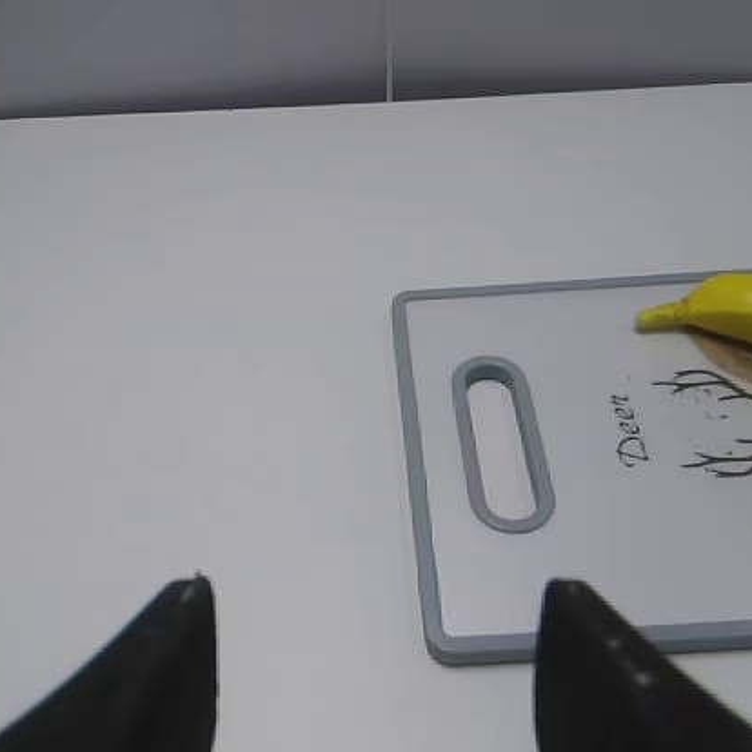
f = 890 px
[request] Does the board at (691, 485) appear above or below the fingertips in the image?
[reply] above
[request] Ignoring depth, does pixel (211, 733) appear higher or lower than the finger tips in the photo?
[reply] lower
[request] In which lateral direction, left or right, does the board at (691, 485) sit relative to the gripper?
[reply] right
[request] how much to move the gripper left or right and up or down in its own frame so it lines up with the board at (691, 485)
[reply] right by 15.4 cm; down by 11.0 cm
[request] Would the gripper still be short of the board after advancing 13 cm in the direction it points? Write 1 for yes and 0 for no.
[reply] 1
